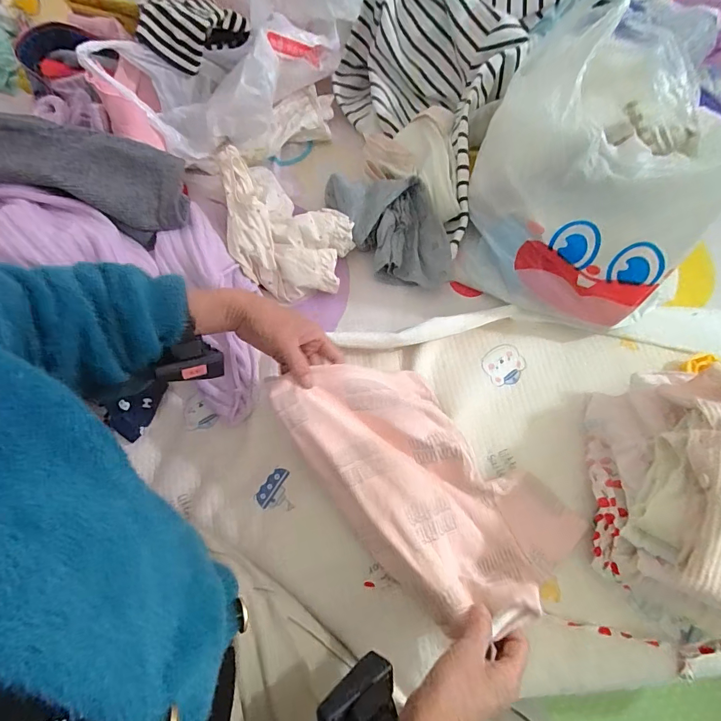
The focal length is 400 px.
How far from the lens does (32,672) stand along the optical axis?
0.155 metres

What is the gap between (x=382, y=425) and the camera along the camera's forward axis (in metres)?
0.444

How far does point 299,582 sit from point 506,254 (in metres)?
0.475

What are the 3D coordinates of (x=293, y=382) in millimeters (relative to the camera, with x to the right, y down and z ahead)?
(-72, 24, 427)

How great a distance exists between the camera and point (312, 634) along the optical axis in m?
0.434

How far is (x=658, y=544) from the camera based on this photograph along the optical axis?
0.371 m

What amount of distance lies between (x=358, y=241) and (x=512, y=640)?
1.640 feet

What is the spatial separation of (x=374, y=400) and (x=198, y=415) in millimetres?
243

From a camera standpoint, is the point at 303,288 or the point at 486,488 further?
the point at 303,288

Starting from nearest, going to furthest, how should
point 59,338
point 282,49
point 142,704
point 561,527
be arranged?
point 142,704, point 59,338, point 561,527, point 282,49

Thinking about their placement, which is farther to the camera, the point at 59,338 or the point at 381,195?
the point at 381,195

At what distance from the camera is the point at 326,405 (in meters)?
0.431

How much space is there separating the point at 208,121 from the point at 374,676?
0.713 meters

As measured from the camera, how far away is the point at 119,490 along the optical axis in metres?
0.230

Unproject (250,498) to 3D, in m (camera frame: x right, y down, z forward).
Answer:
(-0.136, 0.170, 0.492)

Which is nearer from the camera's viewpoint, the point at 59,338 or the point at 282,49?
the point at 59,338

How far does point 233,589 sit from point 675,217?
0.556m

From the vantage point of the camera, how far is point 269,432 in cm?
50.5

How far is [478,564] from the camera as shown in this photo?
446 mm

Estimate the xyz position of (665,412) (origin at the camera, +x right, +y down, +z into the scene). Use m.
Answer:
(0.337, 0.057, 0.440)

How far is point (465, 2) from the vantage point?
0.548 metres

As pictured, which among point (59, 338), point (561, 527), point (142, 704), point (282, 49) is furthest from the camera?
point (282, 49)

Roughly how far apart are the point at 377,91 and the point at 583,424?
0.597m
